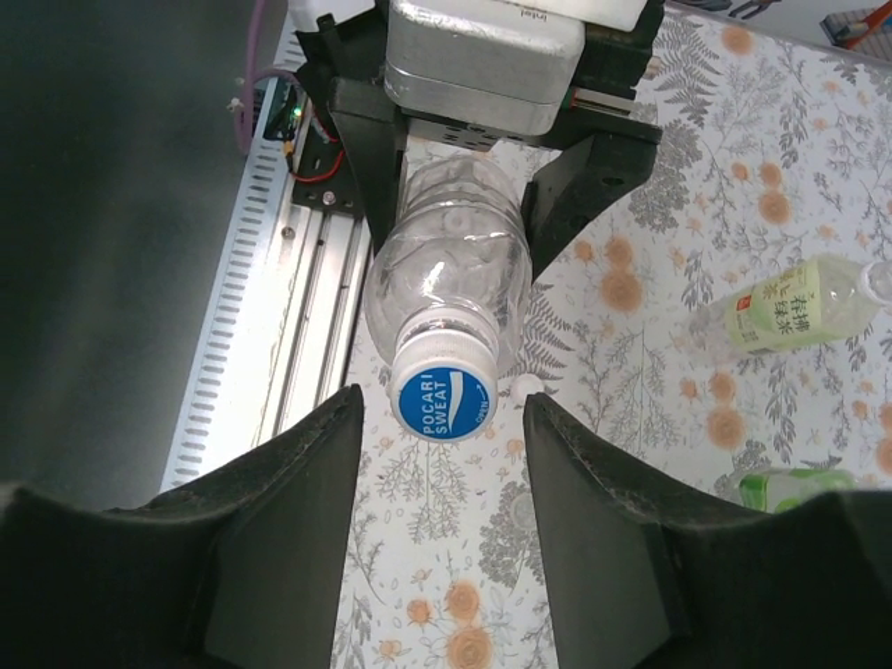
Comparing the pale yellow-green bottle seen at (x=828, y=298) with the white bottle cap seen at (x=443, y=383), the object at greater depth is the pale yellow-green bottle.
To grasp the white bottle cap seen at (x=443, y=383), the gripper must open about 1.1 inches.
